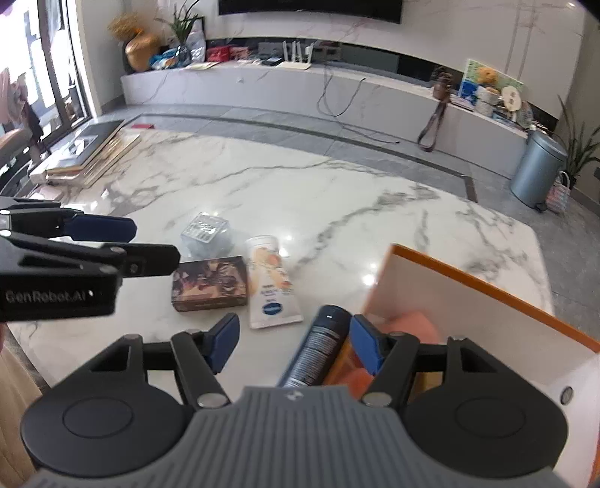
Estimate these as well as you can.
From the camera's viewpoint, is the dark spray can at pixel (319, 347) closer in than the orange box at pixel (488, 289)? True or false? false
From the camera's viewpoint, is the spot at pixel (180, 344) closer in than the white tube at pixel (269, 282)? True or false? true
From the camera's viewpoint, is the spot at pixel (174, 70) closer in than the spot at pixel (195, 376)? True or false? false
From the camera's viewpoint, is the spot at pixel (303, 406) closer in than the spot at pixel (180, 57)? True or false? true
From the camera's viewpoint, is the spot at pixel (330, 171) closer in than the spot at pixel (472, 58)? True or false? true
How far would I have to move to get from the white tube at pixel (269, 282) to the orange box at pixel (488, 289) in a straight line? about 228 millimetres
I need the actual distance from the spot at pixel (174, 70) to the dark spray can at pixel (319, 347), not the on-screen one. about 2234 millimetres
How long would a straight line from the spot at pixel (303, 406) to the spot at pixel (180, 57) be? about 2360 millimetres
